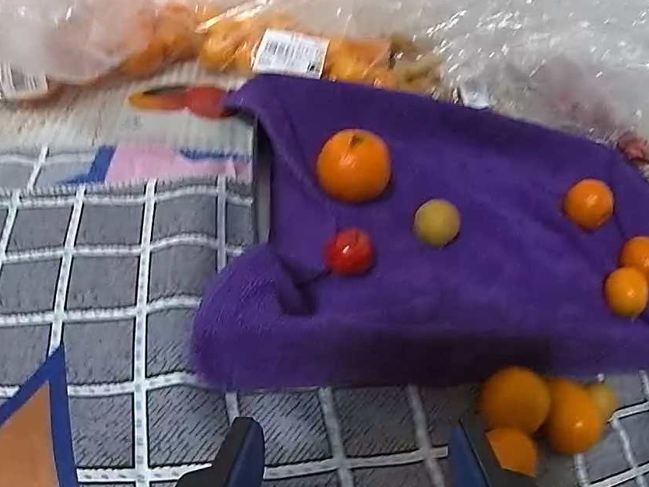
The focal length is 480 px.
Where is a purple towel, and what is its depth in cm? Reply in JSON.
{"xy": [513, 292], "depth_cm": 27.5}
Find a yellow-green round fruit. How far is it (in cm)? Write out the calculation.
Location: (435, 226)
Edge pixels: (420, 206), (453, 239)
Apparent size = sqrt((453 - 420)^2 + (239 - 206)^2) = 47 px
Physical size ≈ 2.7 cm
Depth = focal length * physical size / apparent size = 480 * 2.7 / 47 = 27.6 cm
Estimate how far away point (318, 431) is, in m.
0.197
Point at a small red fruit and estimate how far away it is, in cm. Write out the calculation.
Location: (349, 254)
Edge pixels: (325, 252), (374, 252)
Apparent size = 374 - 325 = 49 px
Physical size ≈ 2.4 cm
Depth = focal length * physical size / apparent size = 480 * 2.4 / 49 = 23.5 cm
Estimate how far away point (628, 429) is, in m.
0.245
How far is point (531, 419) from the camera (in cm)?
20.7
